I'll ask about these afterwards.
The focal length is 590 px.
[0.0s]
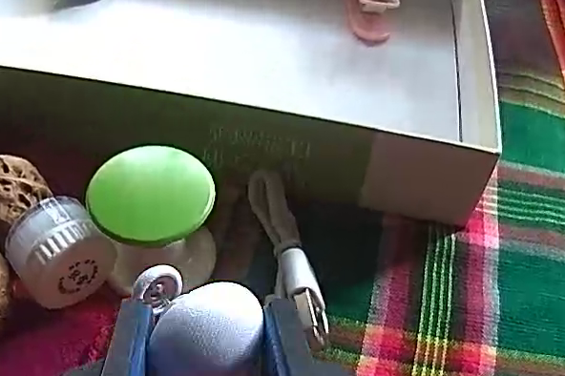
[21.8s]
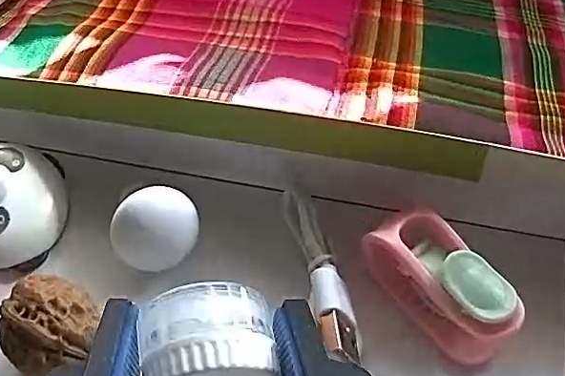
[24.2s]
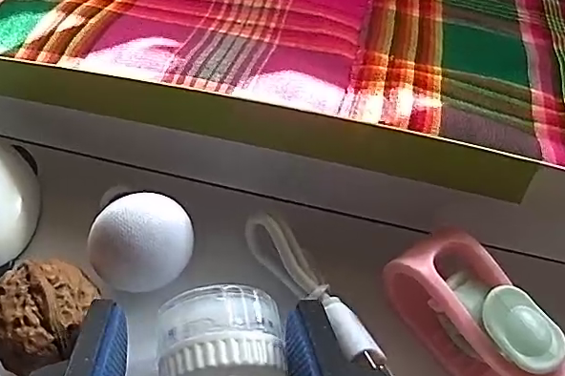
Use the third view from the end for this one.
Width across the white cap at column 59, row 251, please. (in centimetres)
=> approximately 2.5 centimetres
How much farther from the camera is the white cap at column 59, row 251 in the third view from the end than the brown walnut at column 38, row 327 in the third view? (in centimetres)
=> 2.5 centimetres
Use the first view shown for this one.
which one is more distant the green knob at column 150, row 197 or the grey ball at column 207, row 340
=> the green knob
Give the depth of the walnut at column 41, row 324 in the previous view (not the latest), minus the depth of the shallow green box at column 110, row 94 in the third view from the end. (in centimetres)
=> -3.4 centimetres
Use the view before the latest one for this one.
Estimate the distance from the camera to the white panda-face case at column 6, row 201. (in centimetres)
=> approximately 17.8 centimetres
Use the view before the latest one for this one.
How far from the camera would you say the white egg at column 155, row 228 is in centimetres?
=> approximately 16.2 centimetres
